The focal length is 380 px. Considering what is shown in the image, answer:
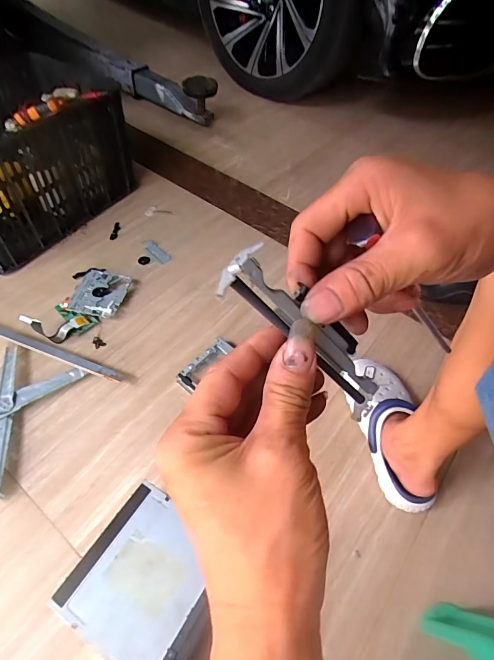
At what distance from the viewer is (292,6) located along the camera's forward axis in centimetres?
115.4

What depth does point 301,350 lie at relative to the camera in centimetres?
18.8

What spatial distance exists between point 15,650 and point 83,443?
297 mm

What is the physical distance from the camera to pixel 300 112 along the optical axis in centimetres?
139.8

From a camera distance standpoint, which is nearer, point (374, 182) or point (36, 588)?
point (374, 182)

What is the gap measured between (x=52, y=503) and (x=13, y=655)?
7.76 inches

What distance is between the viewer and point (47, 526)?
62.5cm

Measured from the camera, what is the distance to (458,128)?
138.3cm

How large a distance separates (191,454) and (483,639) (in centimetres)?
52.4

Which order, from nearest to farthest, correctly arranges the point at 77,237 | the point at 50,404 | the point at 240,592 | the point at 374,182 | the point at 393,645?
the point at 240,592
the point at 374,182
the point at 393,645
the point at 50,404
the point at 77,237

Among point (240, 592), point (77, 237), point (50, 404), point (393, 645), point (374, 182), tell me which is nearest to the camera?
point (240, 592)

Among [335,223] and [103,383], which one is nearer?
[335,223]

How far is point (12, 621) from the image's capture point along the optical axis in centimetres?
55.4

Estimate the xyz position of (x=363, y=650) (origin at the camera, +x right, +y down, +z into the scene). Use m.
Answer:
(0.172, 0.471, 0.553)

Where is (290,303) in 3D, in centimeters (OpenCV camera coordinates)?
(2.2, -1.4, 19.4)

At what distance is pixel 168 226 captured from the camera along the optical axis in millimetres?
1048

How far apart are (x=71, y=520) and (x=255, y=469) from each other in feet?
2.026

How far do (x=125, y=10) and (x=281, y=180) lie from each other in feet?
4.435

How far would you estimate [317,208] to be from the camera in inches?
7.82

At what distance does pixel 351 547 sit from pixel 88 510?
1.469ft

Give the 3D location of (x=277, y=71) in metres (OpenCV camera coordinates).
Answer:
(0.114, -0.973, 1.416)

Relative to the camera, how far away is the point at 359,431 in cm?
74.6

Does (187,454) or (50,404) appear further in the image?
(50,404)
